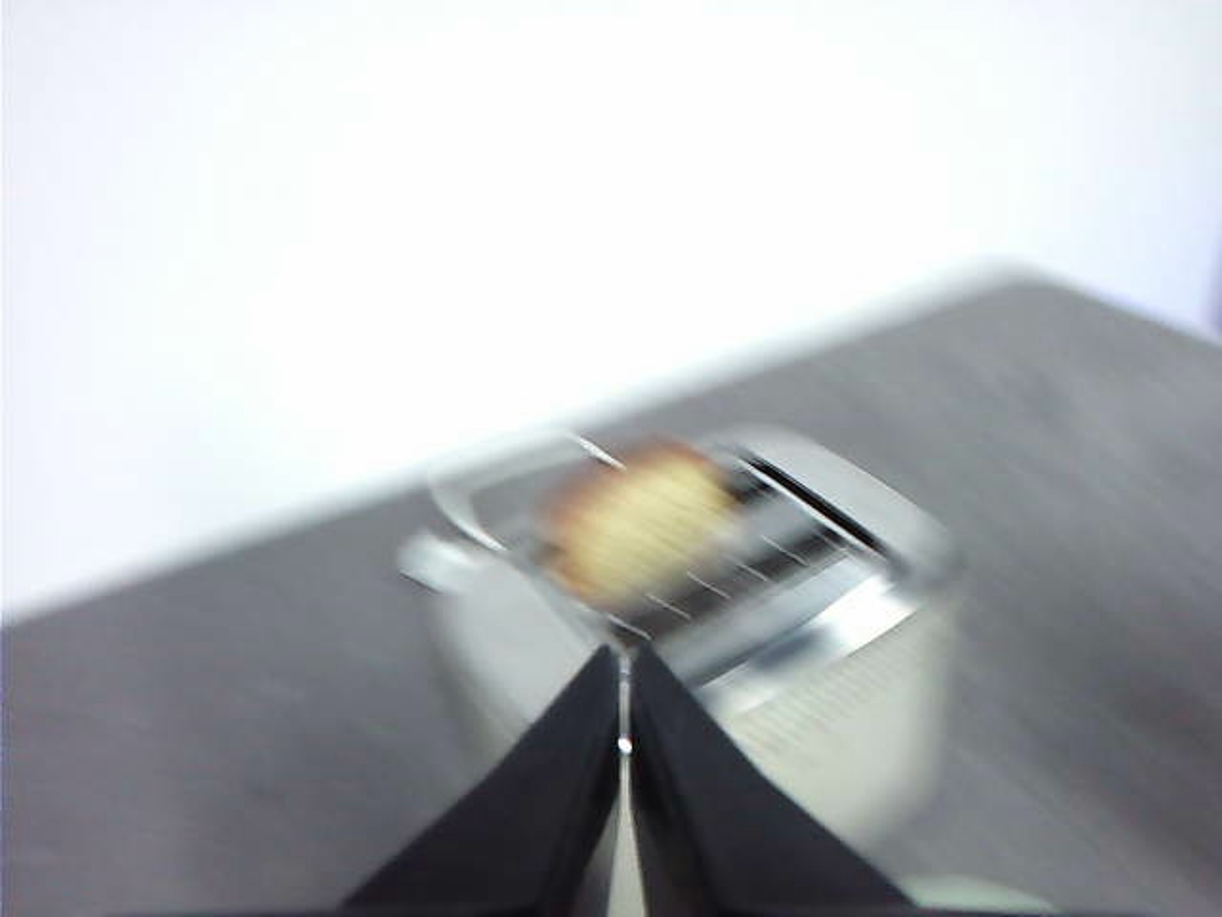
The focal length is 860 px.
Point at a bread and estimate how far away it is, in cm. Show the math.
Pixel: (631, 526)
Edge pixels: (551, 561), (724, 485)
Apparent span = sqrt((724 - 551)^2 + (561 - 485)^2) = 189 px
True span ≈ 10.3 cm
Distance = focal length * true span / apparent span = 860 * 10.3 / 189 = 46.9 cm
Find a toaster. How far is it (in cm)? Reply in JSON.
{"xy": [812, 631], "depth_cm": 39.6}
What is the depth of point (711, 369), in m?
0.978
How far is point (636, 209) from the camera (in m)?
0.828
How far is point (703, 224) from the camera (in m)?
0.877
